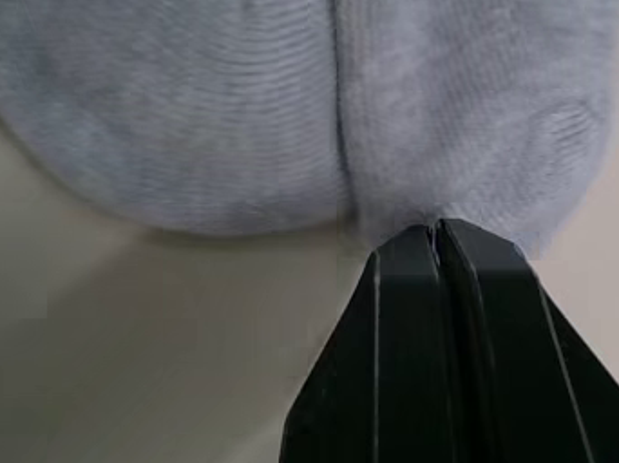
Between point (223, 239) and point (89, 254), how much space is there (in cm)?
1.6

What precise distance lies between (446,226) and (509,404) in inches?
1.12

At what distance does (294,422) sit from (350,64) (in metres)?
0.044

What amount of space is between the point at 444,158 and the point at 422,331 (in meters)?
0.034

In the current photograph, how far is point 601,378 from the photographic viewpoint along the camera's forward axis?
0.064m

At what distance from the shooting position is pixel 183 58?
78 millimetres

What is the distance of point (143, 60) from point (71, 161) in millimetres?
14

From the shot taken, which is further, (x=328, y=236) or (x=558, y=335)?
(x=328, y=236)

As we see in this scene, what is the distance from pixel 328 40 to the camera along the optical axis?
0.278 feet

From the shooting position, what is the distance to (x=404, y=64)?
0.091m

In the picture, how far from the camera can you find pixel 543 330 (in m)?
0.068

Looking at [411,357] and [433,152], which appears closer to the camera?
[411,357]

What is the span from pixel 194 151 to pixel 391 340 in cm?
3.3

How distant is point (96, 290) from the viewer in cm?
9.0

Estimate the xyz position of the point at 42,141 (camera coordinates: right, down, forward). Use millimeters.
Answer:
(-29, -10, 79)

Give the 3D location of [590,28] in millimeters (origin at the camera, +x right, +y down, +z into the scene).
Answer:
(45, -33, 108)

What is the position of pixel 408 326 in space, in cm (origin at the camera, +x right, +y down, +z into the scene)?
(1.0, 0.9, 6.9)

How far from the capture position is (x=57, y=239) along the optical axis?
0.285 ft

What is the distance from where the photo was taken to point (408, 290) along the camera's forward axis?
0.074m

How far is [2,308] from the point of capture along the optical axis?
0.087 m
